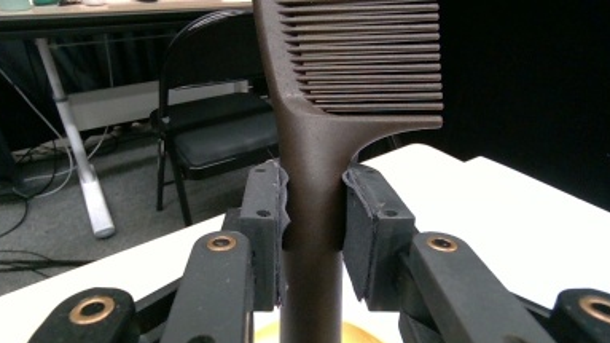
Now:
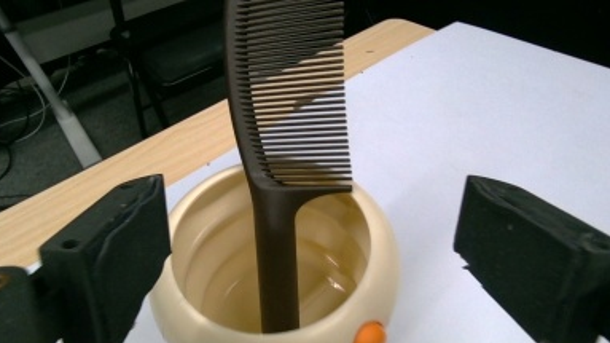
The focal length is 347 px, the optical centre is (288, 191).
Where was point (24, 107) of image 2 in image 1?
[53, 166]
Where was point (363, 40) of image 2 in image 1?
[392, 161]
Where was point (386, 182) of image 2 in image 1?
hidden
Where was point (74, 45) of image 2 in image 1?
[114, 118]
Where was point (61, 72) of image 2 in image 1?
[95, 138]
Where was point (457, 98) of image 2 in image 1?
[487, 235]
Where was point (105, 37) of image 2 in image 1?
[145, 115]
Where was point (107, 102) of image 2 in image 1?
[131, 172]
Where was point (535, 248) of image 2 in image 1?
on the gripper
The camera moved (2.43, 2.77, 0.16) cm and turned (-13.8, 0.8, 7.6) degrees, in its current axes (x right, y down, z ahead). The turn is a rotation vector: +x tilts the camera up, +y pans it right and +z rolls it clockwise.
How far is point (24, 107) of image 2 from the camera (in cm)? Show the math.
In image 1: (53, 166)
Lens distortion: small
Without the rotation = (53, 166) rotated by (13.8, -0.8, -7.6) degrees = (30, 112)
Parallax in x = 30 − 24 = 6 px, too small to triangulate
Estimated depth ≈ 152.6 cm
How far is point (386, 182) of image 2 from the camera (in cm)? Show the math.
In image 1: hidden, so can't triangulate
Estimated depth ≈ 27.9 cm
